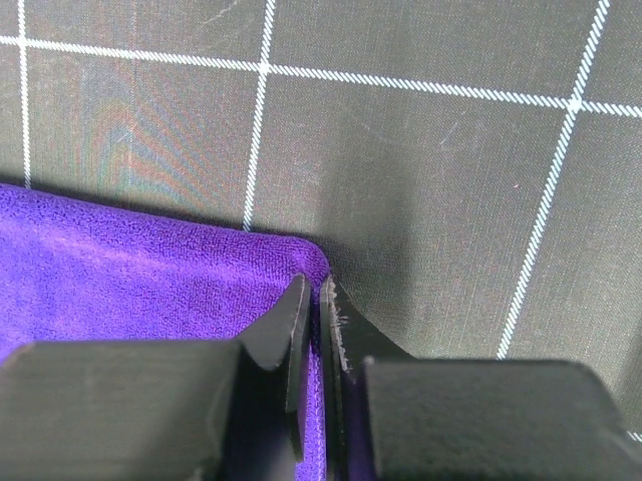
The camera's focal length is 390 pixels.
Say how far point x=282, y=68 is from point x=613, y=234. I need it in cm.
12.6 cm
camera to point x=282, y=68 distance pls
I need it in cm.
14.1 cm
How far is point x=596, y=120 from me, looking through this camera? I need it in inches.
4.8 in
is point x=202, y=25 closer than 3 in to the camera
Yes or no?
no
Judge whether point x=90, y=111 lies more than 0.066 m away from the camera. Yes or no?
yes
